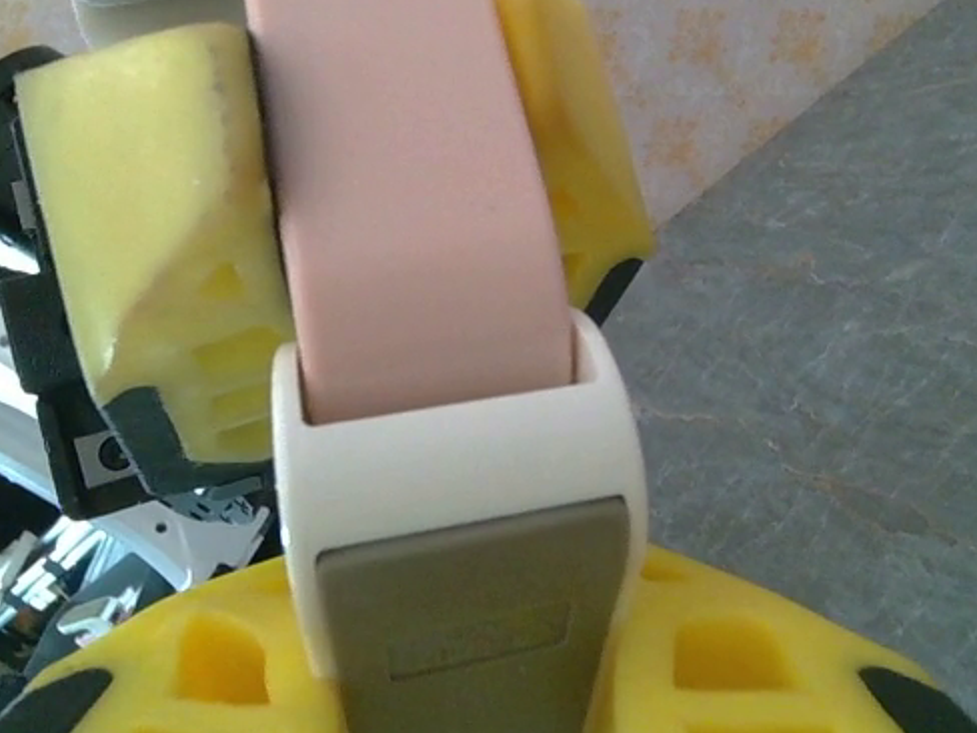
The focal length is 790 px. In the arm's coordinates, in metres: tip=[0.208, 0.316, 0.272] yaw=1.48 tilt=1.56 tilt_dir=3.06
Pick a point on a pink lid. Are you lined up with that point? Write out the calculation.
Pink lid: at (395, 113)
Going straight down, the gripper lands at: (483, 580)
Offset right in the picture: about 0.028 m, after correcting for the viewing angle (in raw pixels, the point is left of the landing spot)
Offset up in the picture: about 0.004 m
Picture right, in the arm's axes = (cos(yaw), sin(yaw)) = (cos(1.48), sin(1.48)) = (0.091, 0.996)
Picture up, in the arm's axes = (-sin(yaw), cos(yaw)) = (-0.996, 0.091)
Move = offset right * picture right + offset up * picture up = 0.028 * (0.091, 0.996) + 0.004 * (-0.996, 0.091) = (-0.001, 0.028) m
Goal = tip + move = (0.208, 0.316) + (-0.001, 0.028) = (0.207, 0.344) m
Distance to move = sqrt((-0.001)^2 + 0.028^2) = 0.028 m
Lined up (within 0.02 m)? 0.028 >= 0.02, so no
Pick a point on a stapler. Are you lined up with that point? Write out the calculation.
Stapler: at (453, 473)
Going straight down, the gripper lands at: (483, 580)
Offset right in the picture: about 0.018 m, after correcting for the viewing angle (in raw pixels, the point is left of the landing spot)
Offset up in the picture: about -0.017 m, after correcting for the viewing angle (in raw pixels, the point is above the landing spot)
Picture right, in the arm's axes = (cos(yaw), sin(yaw)) = (cos(1.48), sin(1.48)) = (0.091, 0.996)
Picture up, in the arm's axes = (-sin(yaw), cos(yaw)) = (-0.996, 0.091)
Move = offset right * picture right + offset up * picture up = 0.018 * (0.091, 0.996) + (-0.017) * (-0.996, 0.091) = (0.019, 0.016) m
Goal = tip + move = (0.208, 0.316) + (0.019, 0.016) = (0.227, 0.332) m
Distance to move = sqrt(0.019^2 + 0.016^2) = 0.025 m
Lined up (within 0.02 m)? 0.025 >= 0.02, so no
